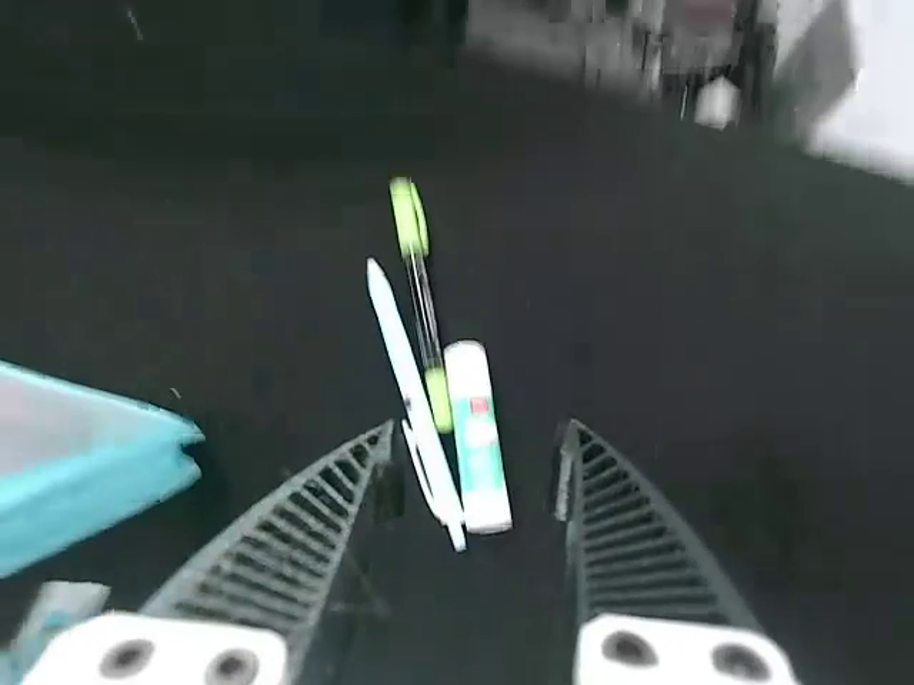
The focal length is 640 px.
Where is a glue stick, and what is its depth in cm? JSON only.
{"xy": [474, 444], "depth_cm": 27.5}
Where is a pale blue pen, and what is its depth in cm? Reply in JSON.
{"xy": [397, 350], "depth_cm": 30.2}
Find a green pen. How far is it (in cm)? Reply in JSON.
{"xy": [410, 236], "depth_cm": 31.9}
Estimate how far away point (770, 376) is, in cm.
31.0
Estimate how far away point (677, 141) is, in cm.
35.7
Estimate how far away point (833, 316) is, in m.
0.324
